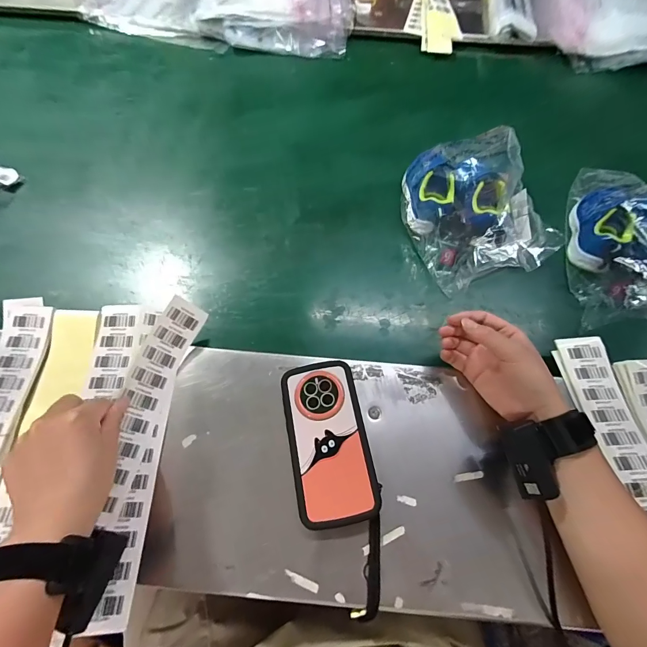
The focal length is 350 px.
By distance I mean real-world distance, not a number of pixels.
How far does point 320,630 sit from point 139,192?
65.7 centimetres

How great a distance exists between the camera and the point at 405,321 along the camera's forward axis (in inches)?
19.11

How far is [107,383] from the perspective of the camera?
16.02 inches

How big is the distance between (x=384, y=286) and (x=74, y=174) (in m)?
0.557

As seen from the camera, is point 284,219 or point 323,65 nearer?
point 284,219

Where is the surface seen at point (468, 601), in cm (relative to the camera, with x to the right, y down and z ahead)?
(13.4, 25.8, 32.7)

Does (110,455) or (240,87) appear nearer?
(110,455)

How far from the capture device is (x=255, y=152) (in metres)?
0.613

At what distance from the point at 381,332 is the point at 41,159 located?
65.5 cm

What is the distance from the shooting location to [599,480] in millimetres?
326

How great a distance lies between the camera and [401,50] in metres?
0.784

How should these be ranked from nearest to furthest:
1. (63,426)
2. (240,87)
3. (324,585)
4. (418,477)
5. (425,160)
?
1. (63,426)
2. (324,585)
3. (418,477)
4. (425,160)
5. (240,87)

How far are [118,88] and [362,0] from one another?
594 mm

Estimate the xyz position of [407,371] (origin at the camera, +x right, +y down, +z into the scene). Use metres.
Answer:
(0.102, 0.058, 0.428)

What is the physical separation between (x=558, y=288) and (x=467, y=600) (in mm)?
423

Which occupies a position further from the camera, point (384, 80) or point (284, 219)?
point (384, 80)

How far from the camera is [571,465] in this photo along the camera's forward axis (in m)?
0.333

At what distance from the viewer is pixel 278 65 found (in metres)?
0.749

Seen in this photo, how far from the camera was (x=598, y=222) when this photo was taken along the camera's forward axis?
51.0cm

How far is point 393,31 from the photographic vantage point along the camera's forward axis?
2.625 feet

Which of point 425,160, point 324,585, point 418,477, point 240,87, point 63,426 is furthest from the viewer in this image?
point 240,87

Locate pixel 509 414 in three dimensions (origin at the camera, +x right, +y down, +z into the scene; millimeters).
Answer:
(197, 96, 374)

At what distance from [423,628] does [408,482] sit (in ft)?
0.464
